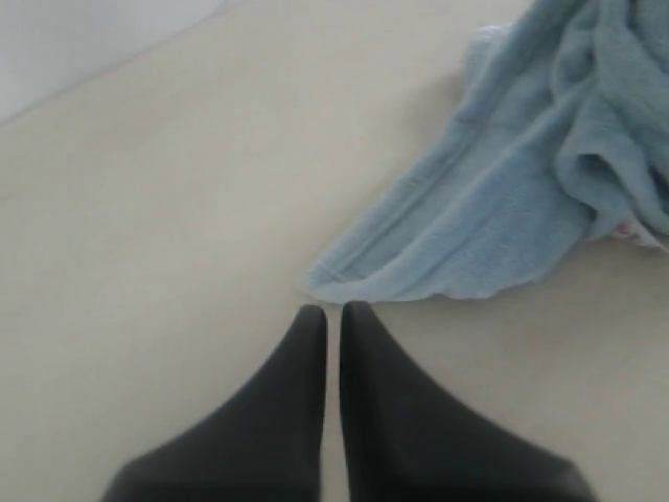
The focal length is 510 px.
Let me know whether pixel column 429, row 367 is farther from the camera than 0.17 m.

Yes

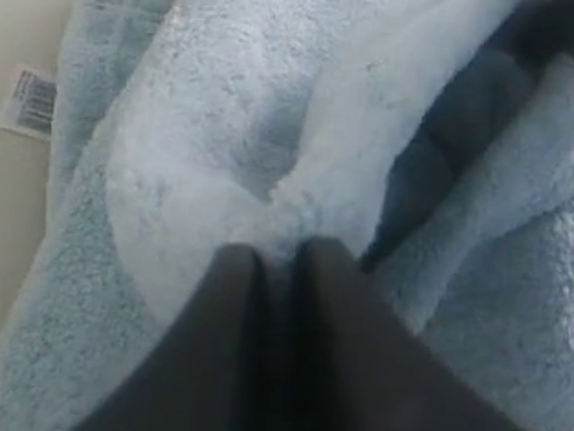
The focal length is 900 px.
Let me know whether pixel column 63, row 11 is farther from the camera than 0.2 m.

Yes

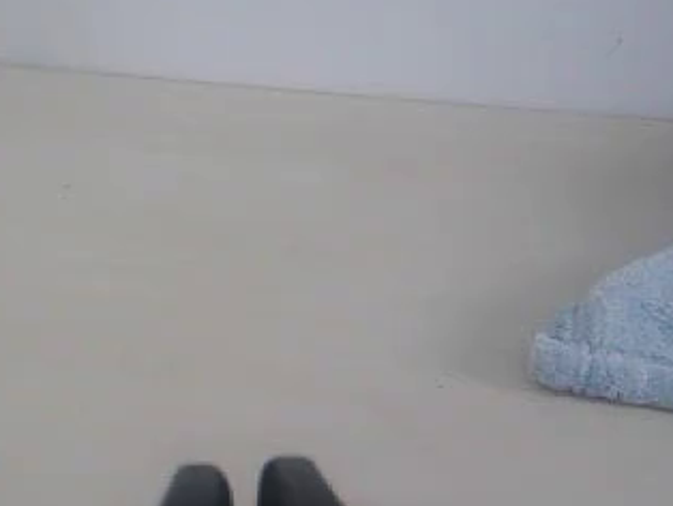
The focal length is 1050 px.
Let me know whether pixel column 539, row 389 is farther from the camera than 1 m.

No

